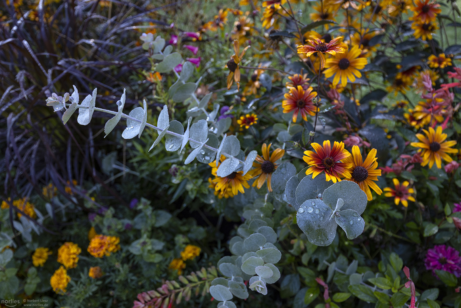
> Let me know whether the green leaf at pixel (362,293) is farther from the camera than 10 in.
Yes.
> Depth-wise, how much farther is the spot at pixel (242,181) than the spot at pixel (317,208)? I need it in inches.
~4.4 in.
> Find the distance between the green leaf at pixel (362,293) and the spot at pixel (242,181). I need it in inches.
~8.7 in.
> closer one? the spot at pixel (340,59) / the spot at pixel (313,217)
The spot at pixel (313,217).
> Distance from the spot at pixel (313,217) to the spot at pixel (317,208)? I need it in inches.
~0.4 in.
